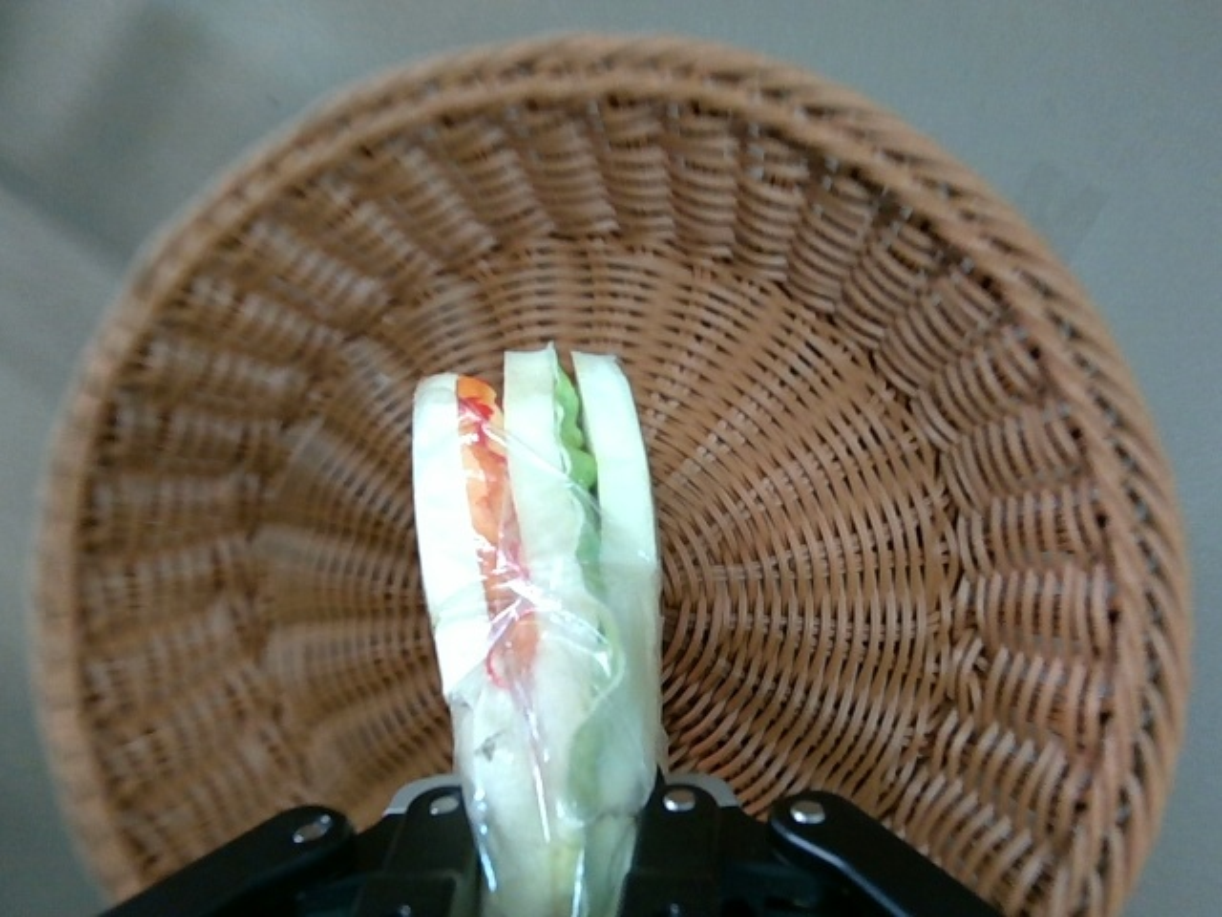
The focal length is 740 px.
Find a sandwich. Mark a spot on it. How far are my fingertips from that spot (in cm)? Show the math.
Where the fingertips would meet: at (561, 707), depth ≈ 16.3 cm
Sandwich: at (537, 535), depth ≈ 15.1 cm
Ahead = object depth − fingertip depth = 15.1 − 16.3 = -1.2 cm
Right of the fingertips ≈ -0.4 cm
Down from the fingertips ≈ -3.9 cm
Distance = √(ahead² + right² + down²) = √((-1.2)² + (-0.4)² + (-3.9)²) = 4.1 cm
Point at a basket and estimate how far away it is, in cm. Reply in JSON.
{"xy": [927, 581], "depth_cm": 21.9}
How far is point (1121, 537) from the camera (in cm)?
17.1
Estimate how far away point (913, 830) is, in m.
0.21
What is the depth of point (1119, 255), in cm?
22.5
